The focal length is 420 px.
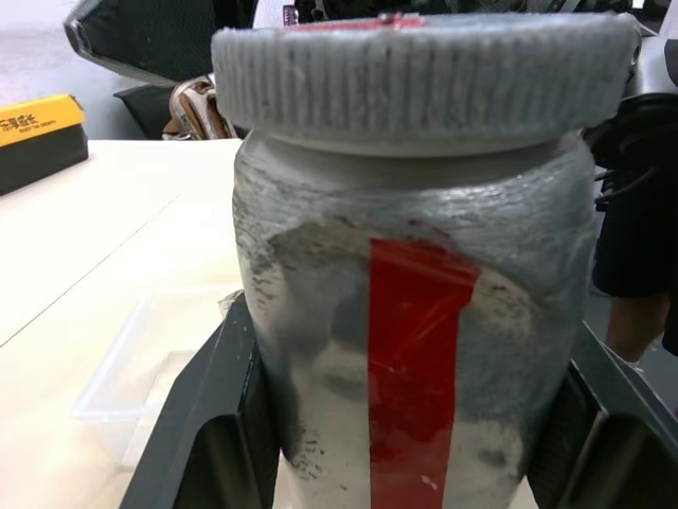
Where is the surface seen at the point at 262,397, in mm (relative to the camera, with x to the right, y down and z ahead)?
(-12, 23, 67)

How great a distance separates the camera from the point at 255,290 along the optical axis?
0.196ft

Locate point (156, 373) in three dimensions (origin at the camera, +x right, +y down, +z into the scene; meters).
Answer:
(-0.111, 0.072, 0.251)

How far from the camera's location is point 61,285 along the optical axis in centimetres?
34.2

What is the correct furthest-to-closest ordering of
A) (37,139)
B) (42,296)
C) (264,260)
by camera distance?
(37,139) → (42,296) → (264,260)

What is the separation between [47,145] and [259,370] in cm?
67.2

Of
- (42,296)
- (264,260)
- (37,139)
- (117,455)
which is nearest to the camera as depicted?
(264,260)

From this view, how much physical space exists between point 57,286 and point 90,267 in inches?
1.23

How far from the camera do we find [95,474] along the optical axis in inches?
7.87

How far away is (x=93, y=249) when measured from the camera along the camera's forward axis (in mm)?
390

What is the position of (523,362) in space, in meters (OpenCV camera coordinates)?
(0.025, 0.014, 0.056)

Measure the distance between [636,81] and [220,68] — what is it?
29.4cm

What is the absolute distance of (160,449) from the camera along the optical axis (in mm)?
56

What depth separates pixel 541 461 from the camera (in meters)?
0.067

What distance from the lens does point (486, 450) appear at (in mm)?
61

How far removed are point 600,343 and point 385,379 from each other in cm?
3.7

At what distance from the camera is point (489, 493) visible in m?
0.067

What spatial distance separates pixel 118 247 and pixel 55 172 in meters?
0.296

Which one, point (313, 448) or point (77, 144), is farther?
point (77, 144)

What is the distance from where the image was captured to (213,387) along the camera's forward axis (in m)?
0.062

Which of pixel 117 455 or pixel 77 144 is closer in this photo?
pixel 117 455

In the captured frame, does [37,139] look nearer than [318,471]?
No

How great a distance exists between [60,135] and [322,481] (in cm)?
69.7
